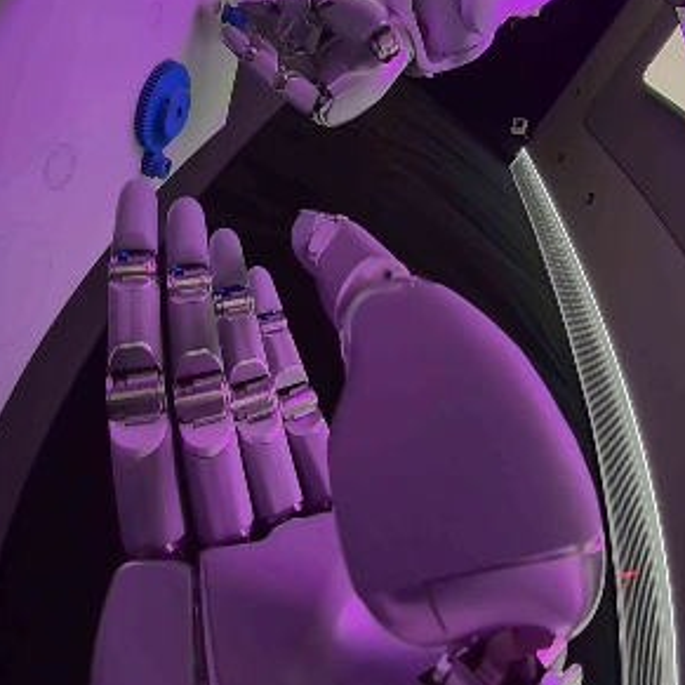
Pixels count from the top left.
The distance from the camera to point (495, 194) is 213.1 centimetres.
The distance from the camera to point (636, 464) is 107.8 centimetres.
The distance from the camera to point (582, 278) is 169.5 centimetres.
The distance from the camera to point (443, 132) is 213.5 centimetres.
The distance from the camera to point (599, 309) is 151.9 centimetres.
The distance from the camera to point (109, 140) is 16.8 centimetres.
